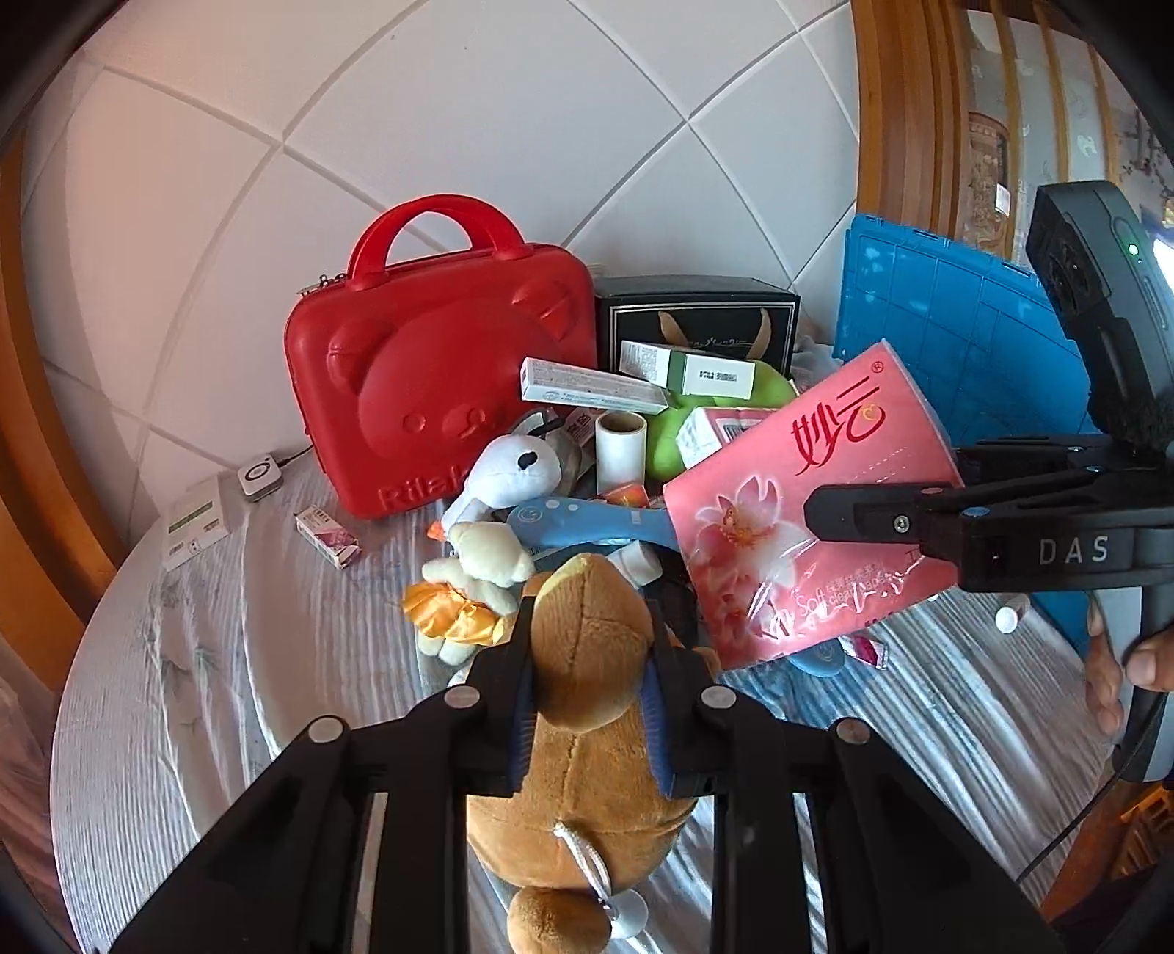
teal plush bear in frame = No
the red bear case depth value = 35cm
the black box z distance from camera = 47cm
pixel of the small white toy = 485,566
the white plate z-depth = Not in frame
